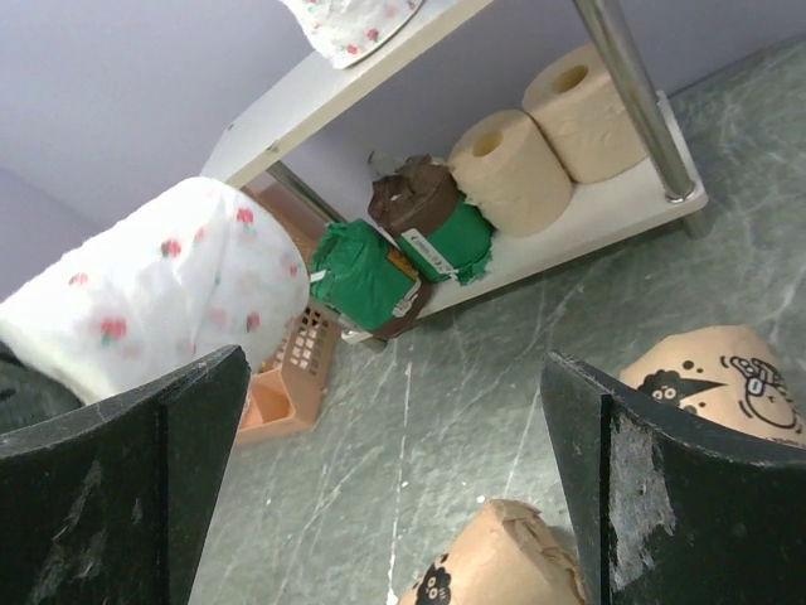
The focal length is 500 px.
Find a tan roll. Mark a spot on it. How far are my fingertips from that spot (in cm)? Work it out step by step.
Where the fingertips would meet: pixel (402, 355), depth ~ 14.9 cm
Tan roll: pixel (510, 170), depth ~ 53.8 cm
Ahead = object depth - fingertip depth = 53.8 - 14.9 = 38.9 cm
Right of the fingertips ~ 11.0 cm
Down from the fingertips ~ -15.6 cm
Total distance = sqrt(ahead**2 + right**2 + down**2) = sqrt(38.9**2 + 11.0**2 + (-15.6)**2) = 43.3 cm
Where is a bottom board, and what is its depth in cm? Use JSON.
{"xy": [592, 226], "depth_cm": 54.4}
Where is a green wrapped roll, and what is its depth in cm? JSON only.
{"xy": [367, 281], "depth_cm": 59.5}
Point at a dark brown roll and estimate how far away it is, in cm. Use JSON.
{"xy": [409, 201], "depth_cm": 58.0}
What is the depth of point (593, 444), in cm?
11.0
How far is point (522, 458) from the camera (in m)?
0.519
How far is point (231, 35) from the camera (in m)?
0.672
